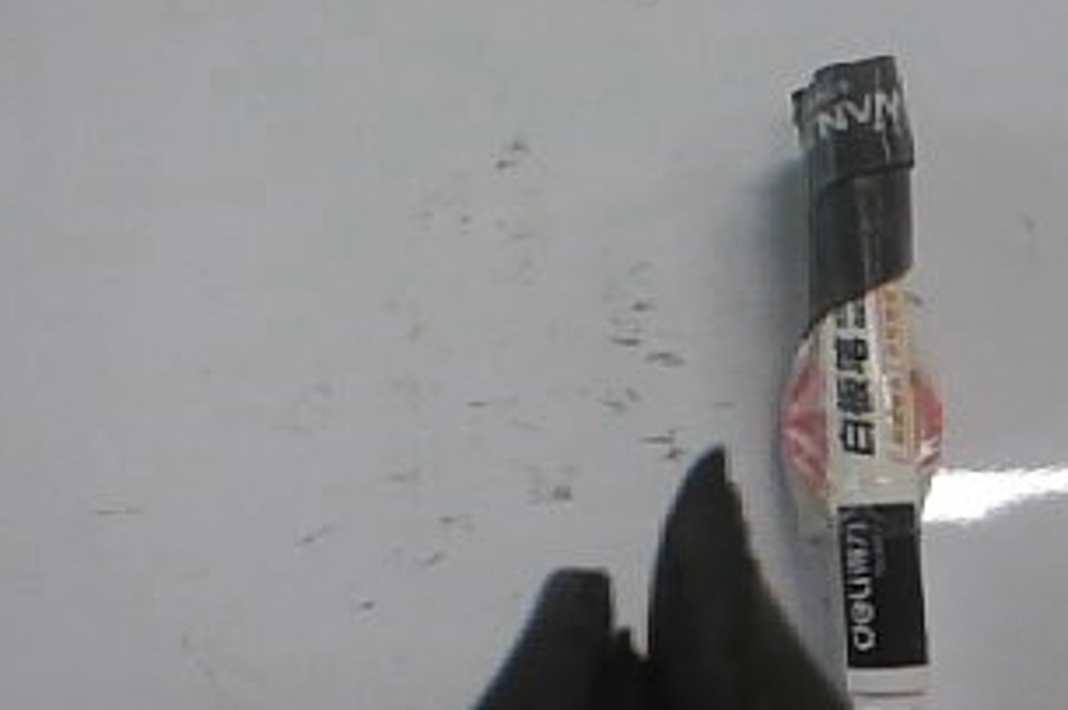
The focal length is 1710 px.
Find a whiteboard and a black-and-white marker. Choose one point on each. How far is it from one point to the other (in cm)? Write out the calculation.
Whiteboard: at (68, 64), depth ≈ 34.5 cm
Black-and-white marker: at (870, 414), depth ≈ 30.1 cm
Difference across the image ≈ 16.9 cm
Depth difference = 34.5 − 30.1 = 4.4 cm
Total distance = √(difference across the image² + depth difference²) = √(16.9² + 4.4²) = 17.5 cm
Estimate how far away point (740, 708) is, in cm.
9.7
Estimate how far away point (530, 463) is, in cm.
32.8
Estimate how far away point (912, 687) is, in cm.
29.5
